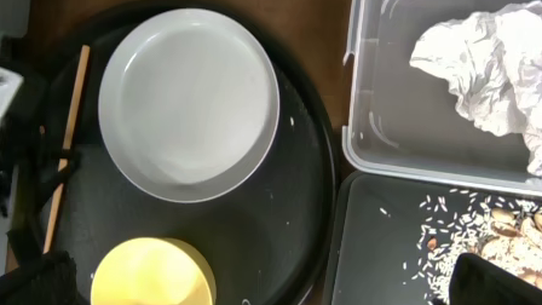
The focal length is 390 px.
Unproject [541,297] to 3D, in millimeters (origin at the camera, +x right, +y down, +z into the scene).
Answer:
(49, 26, 73)

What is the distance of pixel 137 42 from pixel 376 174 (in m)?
0.276

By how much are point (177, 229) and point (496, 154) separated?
0.307 metres

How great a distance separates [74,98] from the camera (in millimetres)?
418

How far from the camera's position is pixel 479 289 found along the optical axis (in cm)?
8.6

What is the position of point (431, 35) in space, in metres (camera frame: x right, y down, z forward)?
(0.140, -0.102, 0.340)

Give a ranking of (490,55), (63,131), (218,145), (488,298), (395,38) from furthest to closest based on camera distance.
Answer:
(63,131)
(218,145)
(395,38)
(490,55)
(488,298)

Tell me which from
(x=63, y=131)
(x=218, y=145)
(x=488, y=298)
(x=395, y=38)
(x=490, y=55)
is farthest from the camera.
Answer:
(x=63, y=131)

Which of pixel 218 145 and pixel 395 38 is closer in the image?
pixel 395 38

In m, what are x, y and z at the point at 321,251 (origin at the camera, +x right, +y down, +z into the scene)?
(0.046, 0.091, 0.372)

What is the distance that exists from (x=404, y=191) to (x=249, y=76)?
0.594 feet

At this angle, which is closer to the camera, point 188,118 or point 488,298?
point 488,298

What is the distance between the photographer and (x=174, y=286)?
402 millimetres

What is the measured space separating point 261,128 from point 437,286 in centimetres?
21.2

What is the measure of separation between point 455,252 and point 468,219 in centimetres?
3.1

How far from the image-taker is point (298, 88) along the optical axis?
37.1cm

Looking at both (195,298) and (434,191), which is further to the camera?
(195,298)

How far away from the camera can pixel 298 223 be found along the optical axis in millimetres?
380

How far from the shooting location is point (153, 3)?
0.389 meters

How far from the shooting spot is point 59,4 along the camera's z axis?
425 mm

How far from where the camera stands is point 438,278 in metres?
0.359

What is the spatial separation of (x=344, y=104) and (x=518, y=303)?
1.007ft

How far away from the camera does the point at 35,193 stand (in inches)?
16.78
